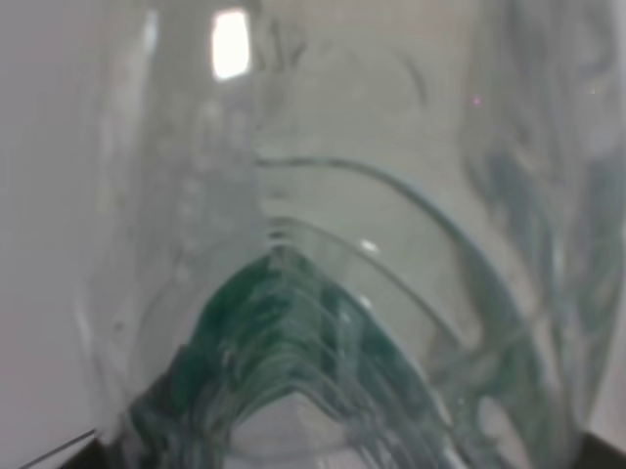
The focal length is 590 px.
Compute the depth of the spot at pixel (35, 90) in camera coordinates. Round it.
0.31 metres
